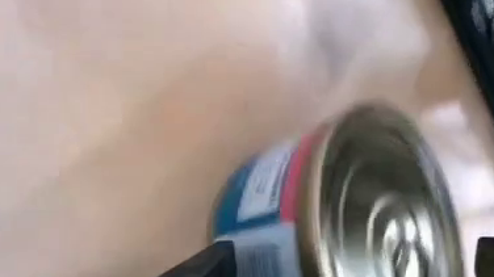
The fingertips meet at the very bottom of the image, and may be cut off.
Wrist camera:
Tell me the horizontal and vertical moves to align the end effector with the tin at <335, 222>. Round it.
left 0 cm, then up 1 cm
